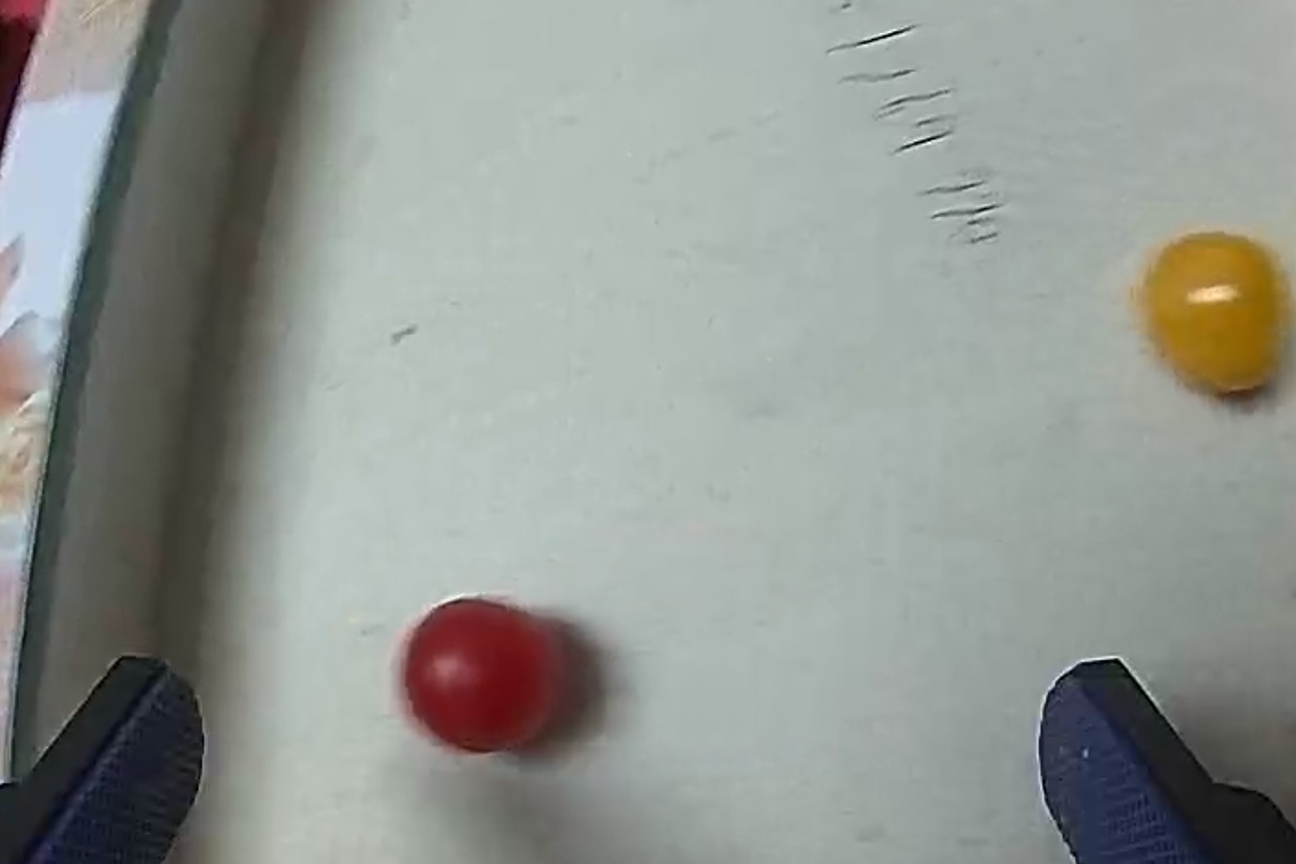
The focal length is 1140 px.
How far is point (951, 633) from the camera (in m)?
0.15
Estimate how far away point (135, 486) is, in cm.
15.6
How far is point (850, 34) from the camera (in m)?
0.18
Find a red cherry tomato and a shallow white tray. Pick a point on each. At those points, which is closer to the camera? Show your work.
Red cherry tomato: at (482, 675), depth: about 13.5 cm
Shallow white tray: at (168, 241), depth: about 16.4 cm
Comparison: 13.5 < 16.4
Closer to the camera: red cherry tomato
